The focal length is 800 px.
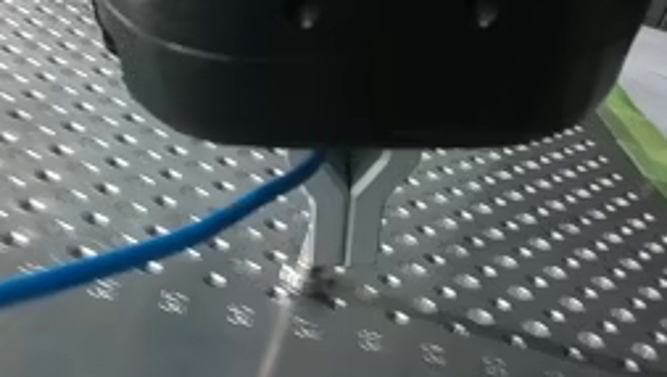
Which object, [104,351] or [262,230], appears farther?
[262,230]

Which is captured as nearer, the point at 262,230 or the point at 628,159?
the point at 262,230

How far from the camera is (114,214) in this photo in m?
0.26

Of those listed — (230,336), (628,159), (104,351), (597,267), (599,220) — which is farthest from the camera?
(628,159)

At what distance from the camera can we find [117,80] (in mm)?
350

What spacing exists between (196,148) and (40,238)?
0.299 ft

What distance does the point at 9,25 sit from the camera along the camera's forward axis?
37.0cm

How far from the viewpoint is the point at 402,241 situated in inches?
11.87

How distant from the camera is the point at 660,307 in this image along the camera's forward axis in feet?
1.02

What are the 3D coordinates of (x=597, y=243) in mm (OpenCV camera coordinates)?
(111, 23, 346)

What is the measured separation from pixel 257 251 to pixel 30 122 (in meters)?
0.10

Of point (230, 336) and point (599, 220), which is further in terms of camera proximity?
point (599, 220)

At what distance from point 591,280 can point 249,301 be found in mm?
145

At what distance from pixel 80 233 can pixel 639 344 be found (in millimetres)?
192

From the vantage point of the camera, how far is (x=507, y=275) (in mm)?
298

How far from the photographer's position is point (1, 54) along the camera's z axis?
339 mm

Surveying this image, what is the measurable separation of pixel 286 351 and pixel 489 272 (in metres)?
0.10

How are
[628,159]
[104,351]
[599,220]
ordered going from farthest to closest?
[628,159], [599,220], [104,351]

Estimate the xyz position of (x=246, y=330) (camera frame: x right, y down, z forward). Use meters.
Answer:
(-0.025, 0.040, 0.225)

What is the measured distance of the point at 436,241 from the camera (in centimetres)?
30.5

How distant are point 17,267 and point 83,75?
146mm

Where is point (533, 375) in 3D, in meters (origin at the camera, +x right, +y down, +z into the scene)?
(0.061, 0.057, 0.248)

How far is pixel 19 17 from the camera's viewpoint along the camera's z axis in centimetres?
38.1
